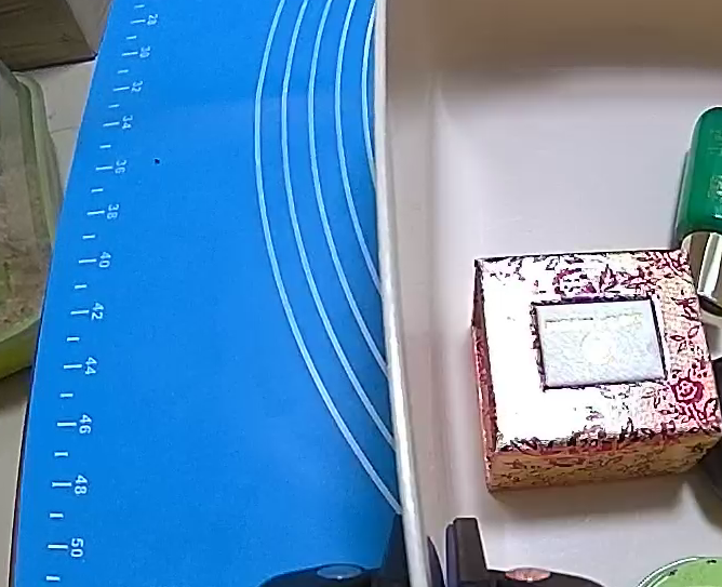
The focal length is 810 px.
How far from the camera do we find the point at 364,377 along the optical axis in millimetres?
241

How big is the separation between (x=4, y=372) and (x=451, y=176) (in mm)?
634

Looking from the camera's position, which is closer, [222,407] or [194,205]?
[222,407]

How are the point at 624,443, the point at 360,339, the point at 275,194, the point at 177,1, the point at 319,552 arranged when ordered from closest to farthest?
the point at 624,443 → the point at 319,552 → the point at 360,339 → the point at 275,194 → the point at 177,1

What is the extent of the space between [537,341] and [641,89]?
138mm

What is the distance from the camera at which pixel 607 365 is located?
19.4 cm

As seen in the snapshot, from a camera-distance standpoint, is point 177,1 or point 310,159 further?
point 177,1

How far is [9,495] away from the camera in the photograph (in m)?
0.708

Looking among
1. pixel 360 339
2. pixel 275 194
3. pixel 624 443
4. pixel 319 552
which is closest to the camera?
pixel 624 443

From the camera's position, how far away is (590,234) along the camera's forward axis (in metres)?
0.257

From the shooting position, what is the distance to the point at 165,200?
0.918ft

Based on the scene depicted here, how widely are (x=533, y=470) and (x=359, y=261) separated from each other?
9.4 cm

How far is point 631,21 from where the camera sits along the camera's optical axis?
27.3 centimetres

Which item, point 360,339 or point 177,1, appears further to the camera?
point 177,1

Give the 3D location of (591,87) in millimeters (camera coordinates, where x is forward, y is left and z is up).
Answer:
(286, -84, 78)

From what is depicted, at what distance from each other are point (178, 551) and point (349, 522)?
0.051 metres

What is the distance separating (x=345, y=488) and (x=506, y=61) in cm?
16.1

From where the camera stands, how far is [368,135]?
0.937 ft

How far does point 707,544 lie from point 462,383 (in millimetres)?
85

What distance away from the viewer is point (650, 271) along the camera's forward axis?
0.671ft

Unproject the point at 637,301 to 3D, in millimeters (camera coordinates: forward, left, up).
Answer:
(201, -71, -1)

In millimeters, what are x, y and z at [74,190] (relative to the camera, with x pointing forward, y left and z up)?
(286, 107, 39)

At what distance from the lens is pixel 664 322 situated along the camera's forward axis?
0.198 m
